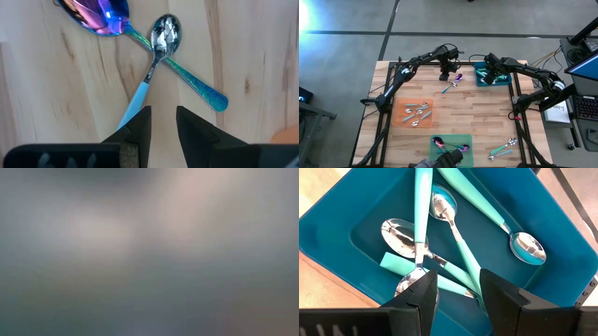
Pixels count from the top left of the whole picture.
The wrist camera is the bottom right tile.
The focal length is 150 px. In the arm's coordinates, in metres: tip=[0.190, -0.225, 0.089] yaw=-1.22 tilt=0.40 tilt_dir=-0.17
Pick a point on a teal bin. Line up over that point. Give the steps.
Teal bin: pixel (341, 228)
Spot straight below the gripper: (442, 264)
Offset right in the image ≈ -0.110 m
Offset up in the image ≈ 0.041 m
Image right, in the arm's axes = (cos(yaw), sin(yaw)) = (cos(-1.22), sin(-1.22)) = (0.344, -0.939)
Image up, in the arm's axes = (-sin(yaw), cos(yaw)) = (0.939, 0.344)
Move = offset right × image right + offset up × image up = -0.110 × (0.344, -0.939) + 0.041 × (0.939, 0.344) = (0.001, 0.117) m
Goal = tip + move = (0.190, -0.225) + (0.001, 0.117) = (0.191, -0.108) m
Distance to move = √(0.001² + 0.117²) = 0.117 m
Lined up already (within 0.02 m)? 0.117 ≥ 0.02, so no
